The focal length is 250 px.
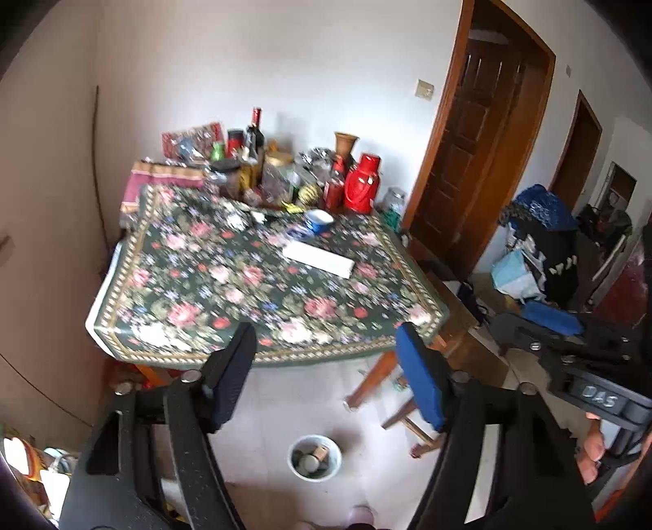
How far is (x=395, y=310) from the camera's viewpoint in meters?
0.477

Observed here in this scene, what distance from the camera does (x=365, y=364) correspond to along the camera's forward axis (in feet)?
3.726

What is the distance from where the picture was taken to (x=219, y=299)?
1.373ft

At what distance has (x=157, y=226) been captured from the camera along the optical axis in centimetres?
49.5

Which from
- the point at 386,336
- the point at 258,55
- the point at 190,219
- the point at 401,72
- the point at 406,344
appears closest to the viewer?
the point at 406,344

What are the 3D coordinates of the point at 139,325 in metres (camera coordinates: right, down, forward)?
(-0.316, 0.107, 0.327)

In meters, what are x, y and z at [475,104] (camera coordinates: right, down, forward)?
(1.066, -1.127, 1.284)

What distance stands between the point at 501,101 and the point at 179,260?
194.0 cm

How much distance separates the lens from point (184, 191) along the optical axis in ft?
1.801

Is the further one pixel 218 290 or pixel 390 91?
pixel 390 91

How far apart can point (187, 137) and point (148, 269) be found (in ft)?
1.861

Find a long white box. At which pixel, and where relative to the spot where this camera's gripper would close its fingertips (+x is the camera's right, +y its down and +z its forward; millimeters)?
[317,258], offset (-18, -43, 411)

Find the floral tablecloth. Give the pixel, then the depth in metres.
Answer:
[228, 293], 0.431 metres

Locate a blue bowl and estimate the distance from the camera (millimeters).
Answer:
(320,220), 643 millimeters

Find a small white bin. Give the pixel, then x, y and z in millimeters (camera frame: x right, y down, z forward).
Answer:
(315,458), at (-39, 717, 707)

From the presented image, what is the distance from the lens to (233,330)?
377 mm

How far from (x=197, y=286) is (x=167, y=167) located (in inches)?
16.74

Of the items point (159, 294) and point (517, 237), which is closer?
point (159, 294)

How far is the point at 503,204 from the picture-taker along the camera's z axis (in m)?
1.334

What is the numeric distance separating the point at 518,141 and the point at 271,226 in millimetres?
1603

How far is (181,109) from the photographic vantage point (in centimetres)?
66.3

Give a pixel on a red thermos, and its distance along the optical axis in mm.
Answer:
[362, 183], 700 mm

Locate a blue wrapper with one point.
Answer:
[297, 232]
